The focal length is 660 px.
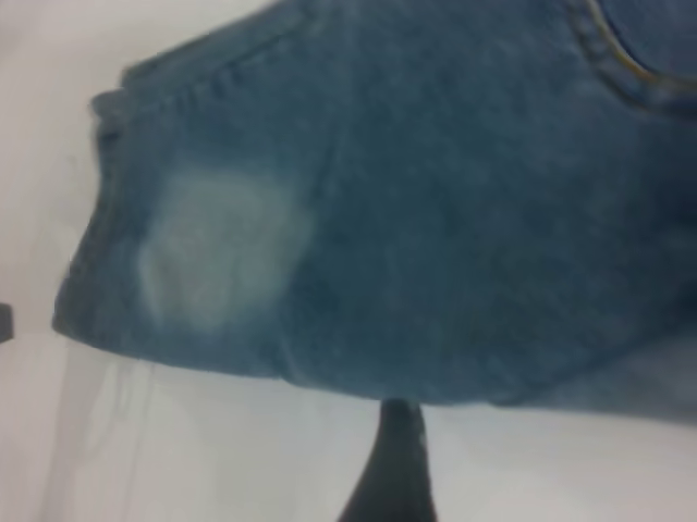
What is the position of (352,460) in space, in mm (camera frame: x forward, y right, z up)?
(279, 4, -81)

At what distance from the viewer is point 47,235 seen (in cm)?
58.0

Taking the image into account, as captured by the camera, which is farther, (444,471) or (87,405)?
(87,405)

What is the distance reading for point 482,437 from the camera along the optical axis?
0.242 meters

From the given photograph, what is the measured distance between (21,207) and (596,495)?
0.593 meters

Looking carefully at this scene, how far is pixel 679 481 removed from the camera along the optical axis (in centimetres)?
19.2

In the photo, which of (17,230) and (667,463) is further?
(17,230)

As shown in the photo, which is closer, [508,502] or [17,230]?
[508,502]

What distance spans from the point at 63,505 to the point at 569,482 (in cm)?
42.4

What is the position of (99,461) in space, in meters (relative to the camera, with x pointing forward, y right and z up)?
(0.472, -0.172, -0.138)

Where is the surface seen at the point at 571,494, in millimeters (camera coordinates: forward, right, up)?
(215, 74, -74)

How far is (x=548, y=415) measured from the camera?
0.224 metres

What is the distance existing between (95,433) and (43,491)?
4.39 inches

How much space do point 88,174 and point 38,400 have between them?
0.198m

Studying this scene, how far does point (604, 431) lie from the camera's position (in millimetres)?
210

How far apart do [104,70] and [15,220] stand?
210mm

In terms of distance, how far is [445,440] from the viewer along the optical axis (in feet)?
0.839

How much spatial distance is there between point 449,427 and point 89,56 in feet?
1.475

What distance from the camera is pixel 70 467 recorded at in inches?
19.91

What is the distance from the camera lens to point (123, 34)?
50.7 cm

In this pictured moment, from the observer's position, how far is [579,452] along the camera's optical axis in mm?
214
